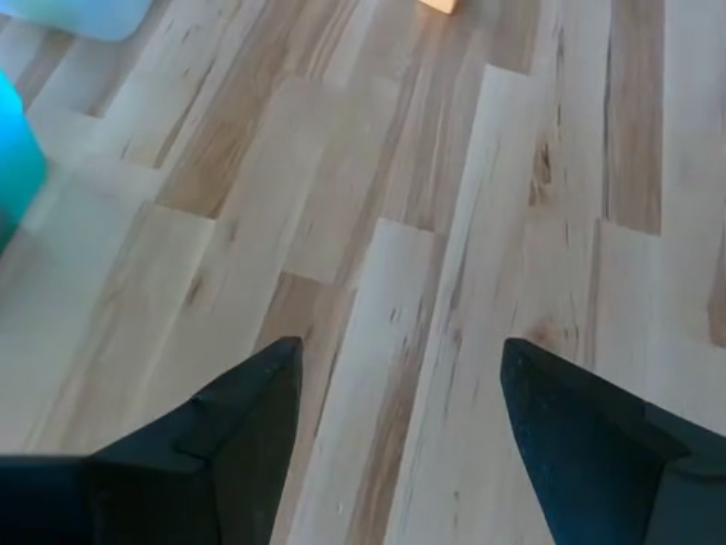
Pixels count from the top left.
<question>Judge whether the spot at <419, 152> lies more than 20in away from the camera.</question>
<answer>No</answer>
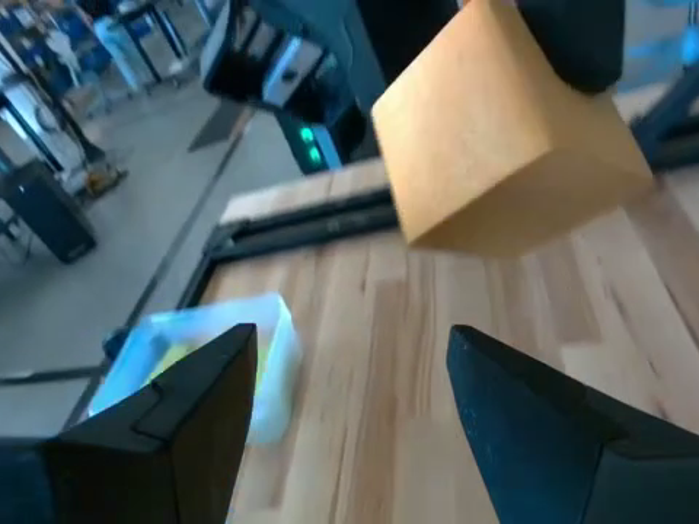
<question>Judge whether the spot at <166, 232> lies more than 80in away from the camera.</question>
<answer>Yes</answer>
